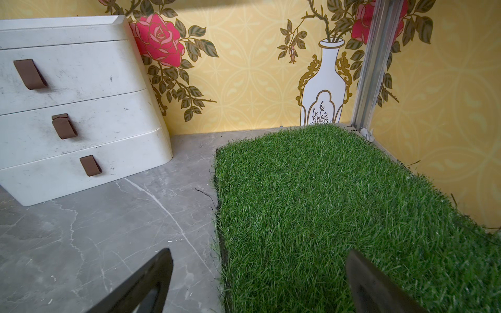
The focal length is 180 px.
**Right or left: which way to slide the gripper toward the brown handle at pixel <61, 123>? Format: JSON**
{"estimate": "left"}

**To aim the TCP right at the white top drawer at pixel <72, 66>, is that up or down in the image? Format: JSON**
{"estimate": "up"}

**what's the side-to-side gap from the fingers to the white top drawer at pixel <72, 66>
[millimetres] Format: JSON Use signs: + is right.**
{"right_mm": -299}

**How much up or down, in gripper terms, separates the jaws' aim from the brown handle at pixel <61, 123>? [millimetres] Format: JSON Count down as positive.**
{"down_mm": -3}

**Relative to my gripper, is the bottom drawer at pixel <47, 176> on the left or the right? Format: JSON**
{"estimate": "left"}

